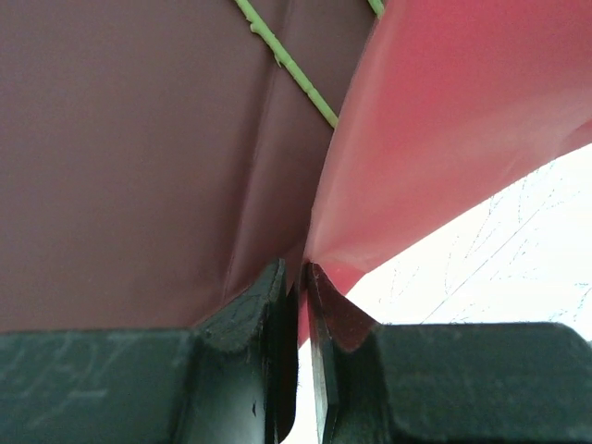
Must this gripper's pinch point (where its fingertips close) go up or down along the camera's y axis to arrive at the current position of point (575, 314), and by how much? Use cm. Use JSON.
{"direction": "down", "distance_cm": 3.8}

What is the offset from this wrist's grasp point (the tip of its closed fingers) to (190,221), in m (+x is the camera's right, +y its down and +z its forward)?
(-0.050, -0.019, 0.022)

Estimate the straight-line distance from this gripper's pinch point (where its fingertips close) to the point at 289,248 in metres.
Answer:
0.03

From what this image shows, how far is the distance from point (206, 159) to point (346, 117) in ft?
0.24

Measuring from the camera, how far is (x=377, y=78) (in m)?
0.19

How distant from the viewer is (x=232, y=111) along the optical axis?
0.575ft

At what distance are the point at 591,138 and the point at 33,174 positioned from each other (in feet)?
1.01

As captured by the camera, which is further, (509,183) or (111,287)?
(509,183)

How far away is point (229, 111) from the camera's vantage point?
17.5 cm

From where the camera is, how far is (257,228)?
178 millimetres

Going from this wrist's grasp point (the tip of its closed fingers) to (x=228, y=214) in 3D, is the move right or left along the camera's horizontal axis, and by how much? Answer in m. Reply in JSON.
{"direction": "left", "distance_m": 0.032}

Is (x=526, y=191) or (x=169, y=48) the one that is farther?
(x=526, y=191)

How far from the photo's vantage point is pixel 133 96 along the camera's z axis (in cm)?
16.5

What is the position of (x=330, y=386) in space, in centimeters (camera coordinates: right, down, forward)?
(0.6, 2.6, 5.7)

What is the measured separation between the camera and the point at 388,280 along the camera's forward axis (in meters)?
0.19

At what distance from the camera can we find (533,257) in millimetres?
215

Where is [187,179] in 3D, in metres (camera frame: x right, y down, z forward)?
(-0.050, -0.020, 0.171)

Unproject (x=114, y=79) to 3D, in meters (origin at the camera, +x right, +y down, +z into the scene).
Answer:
(-0.081, -0.065, 0.163)

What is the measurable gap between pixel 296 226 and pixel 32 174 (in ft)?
0.40

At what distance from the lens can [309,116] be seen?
0.18m

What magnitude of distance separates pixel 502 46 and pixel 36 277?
26.9cm

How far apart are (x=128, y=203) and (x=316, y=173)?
91 mm

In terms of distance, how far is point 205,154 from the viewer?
0.566ft

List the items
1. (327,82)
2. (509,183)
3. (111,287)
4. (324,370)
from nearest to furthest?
(324,370)
(111,287)
(327,82)
(509,183)

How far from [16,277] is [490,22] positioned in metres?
0.28

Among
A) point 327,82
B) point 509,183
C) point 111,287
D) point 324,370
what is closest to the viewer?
point 324,370

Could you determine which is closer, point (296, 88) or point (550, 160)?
point (296, 88)
